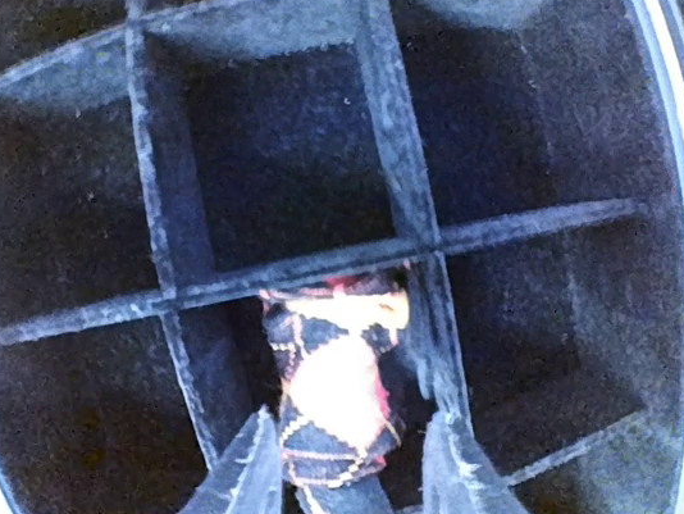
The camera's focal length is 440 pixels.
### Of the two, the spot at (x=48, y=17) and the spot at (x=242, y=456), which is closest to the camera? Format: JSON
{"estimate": "spot at (x=242, y=456)"}

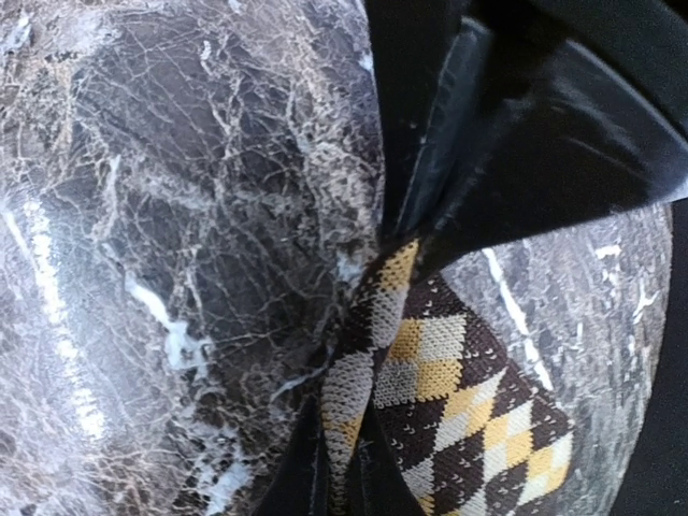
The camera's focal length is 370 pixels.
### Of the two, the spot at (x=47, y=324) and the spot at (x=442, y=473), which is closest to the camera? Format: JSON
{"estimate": "spot at (x=47, y=324)"}

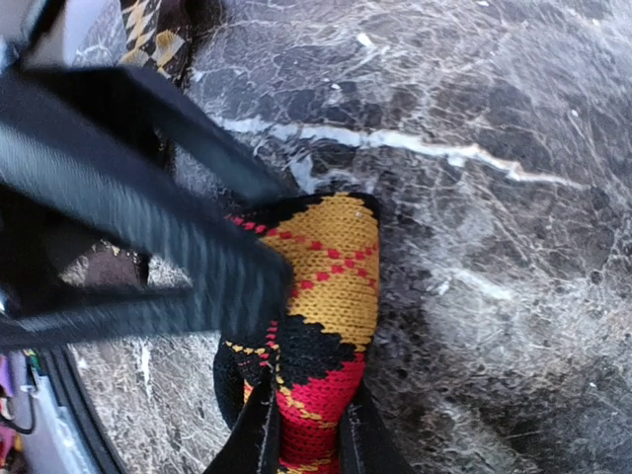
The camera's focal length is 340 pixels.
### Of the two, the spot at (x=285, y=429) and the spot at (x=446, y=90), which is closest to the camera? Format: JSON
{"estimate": "spot at (x=285, y=429)"}

